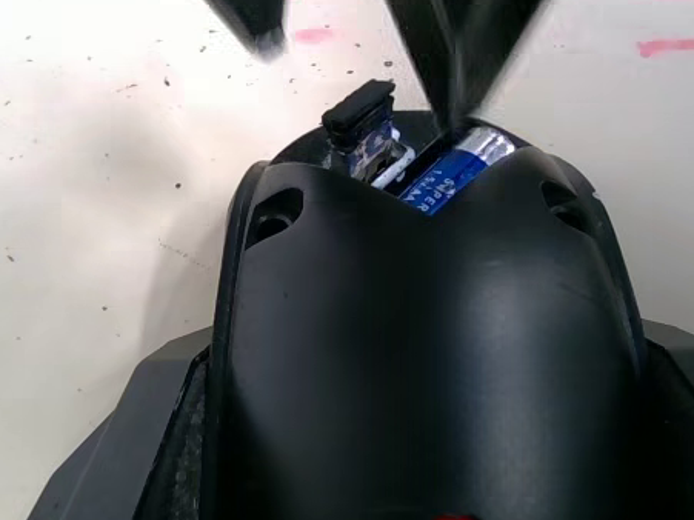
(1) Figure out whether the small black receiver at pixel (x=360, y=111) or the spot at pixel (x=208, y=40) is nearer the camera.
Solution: the small black receiver at pixel (x=360, y=111)
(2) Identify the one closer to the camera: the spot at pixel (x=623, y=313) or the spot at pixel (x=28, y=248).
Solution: the spot at pixel (x=623, y=313)
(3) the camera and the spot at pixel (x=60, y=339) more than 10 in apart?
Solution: nope
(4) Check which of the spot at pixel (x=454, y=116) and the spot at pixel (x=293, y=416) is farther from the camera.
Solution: the spot at pixel (x=454, y=116)
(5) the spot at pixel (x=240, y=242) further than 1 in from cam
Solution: yep
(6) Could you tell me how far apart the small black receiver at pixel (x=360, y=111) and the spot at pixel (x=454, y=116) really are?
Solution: ~0.6 in
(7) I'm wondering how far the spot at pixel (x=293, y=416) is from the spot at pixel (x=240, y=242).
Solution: ~1.1 in
